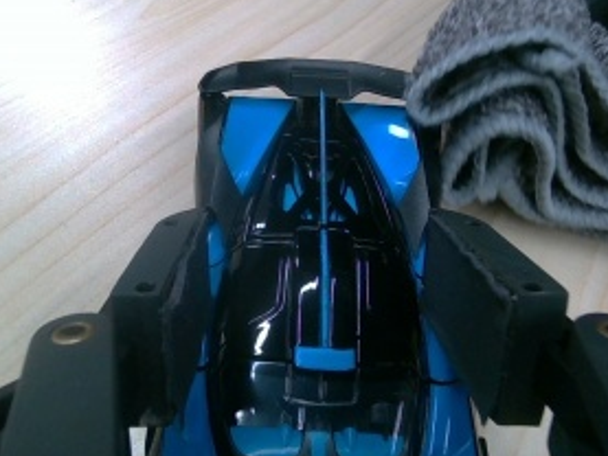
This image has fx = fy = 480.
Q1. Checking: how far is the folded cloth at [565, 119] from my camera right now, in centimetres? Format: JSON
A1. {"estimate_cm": 14.0}

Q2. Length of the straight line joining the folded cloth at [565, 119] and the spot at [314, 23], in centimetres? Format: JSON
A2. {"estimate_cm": 11.1}

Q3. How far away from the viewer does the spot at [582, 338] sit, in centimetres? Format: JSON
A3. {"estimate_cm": 6.4}

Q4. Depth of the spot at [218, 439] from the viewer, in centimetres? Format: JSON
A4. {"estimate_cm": 8.1}

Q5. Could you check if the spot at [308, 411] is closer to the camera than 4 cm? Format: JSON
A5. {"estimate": false}

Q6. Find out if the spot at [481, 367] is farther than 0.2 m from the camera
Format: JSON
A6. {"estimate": false}

